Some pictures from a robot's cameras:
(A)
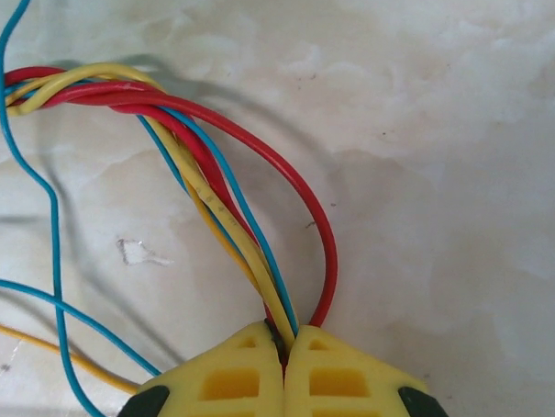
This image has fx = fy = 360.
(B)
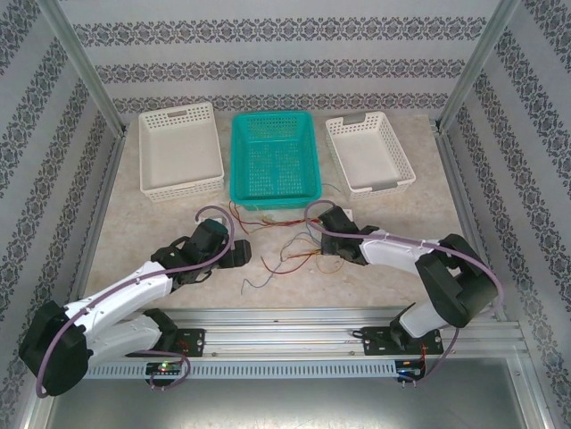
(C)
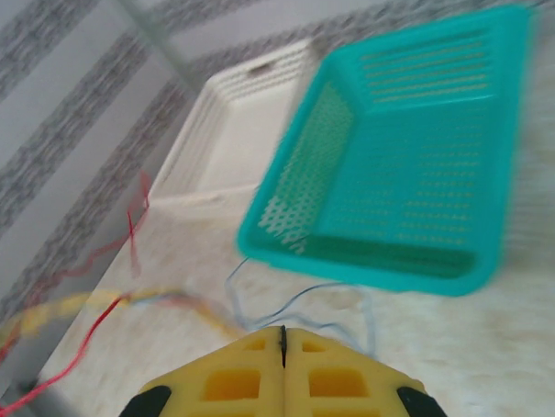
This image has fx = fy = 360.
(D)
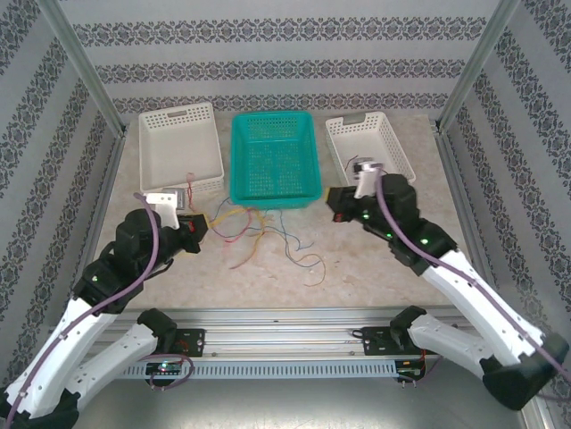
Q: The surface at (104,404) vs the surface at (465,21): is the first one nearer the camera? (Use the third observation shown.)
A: no
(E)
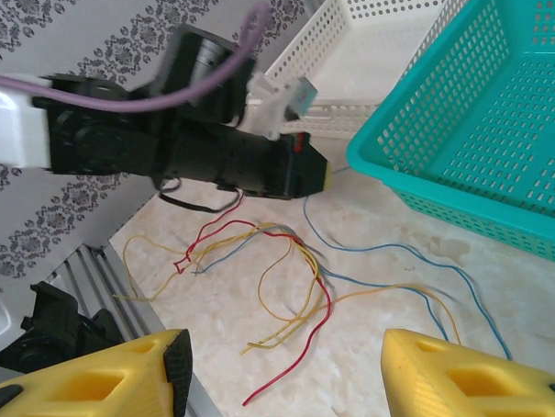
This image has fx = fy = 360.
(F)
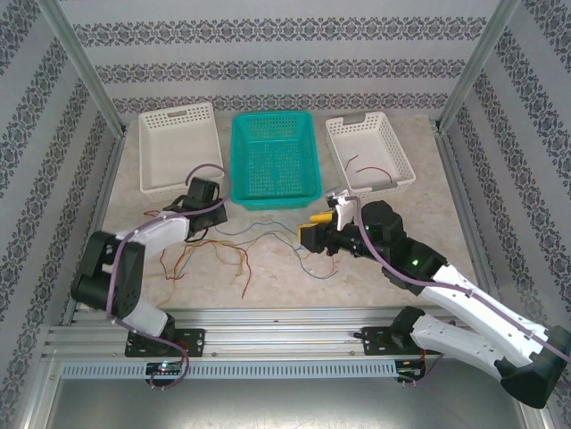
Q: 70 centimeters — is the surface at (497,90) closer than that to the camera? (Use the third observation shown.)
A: yes
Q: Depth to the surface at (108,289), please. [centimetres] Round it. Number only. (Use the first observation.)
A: 11
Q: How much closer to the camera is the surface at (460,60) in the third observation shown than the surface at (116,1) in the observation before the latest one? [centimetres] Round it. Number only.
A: 15
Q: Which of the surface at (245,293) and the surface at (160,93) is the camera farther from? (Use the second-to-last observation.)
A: surface at (245,293)
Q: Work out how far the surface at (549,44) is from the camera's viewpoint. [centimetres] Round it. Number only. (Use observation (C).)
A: 47
